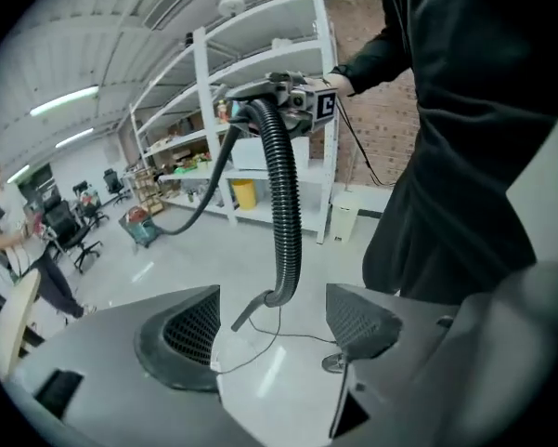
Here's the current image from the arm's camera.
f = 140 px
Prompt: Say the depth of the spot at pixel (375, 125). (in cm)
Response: Roughly 102.9 cm

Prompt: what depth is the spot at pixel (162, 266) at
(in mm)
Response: Roughly 1138 mm

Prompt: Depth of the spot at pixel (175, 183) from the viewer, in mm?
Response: Roughly 2238 mm

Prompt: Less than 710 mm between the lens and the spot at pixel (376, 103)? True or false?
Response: False

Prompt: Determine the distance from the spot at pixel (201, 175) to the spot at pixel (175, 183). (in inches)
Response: Roughly 54.6 in

